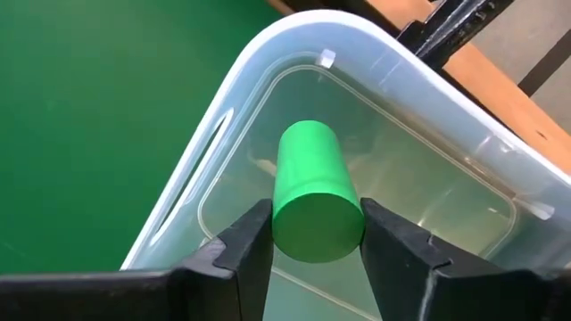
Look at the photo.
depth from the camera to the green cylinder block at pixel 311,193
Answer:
3.4 inches
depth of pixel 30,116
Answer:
5.9 inches
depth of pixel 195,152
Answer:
6.3 inches
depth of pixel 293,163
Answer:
4.2 inches
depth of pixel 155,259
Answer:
7.1 inches
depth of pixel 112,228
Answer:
6.8 inches
